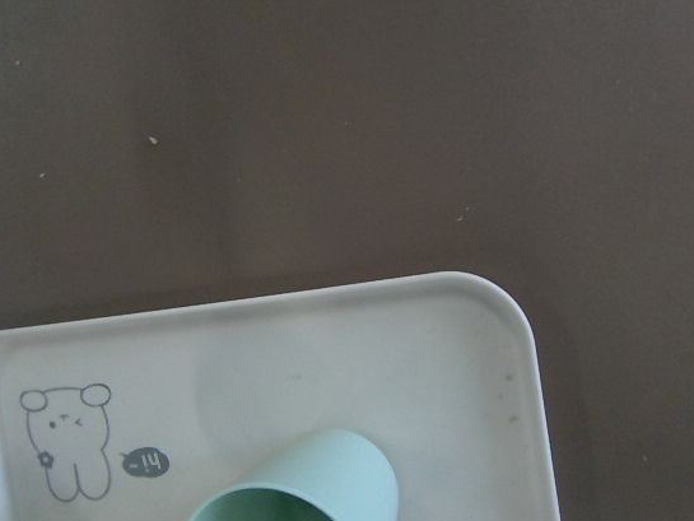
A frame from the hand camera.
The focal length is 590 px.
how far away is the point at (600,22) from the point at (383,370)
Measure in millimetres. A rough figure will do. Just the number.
176
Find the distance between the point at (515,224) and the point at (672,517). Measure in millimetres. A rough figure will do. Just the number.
138
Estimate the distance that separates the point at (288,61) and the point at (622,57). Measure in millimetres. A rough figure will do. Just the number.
145
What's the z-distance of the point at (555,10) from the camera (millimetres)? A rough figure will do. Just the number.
241
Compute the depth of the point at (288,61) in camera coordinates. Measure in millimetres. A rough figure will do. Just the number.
275
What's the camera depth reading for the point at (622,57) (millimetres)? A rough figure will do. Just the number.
235
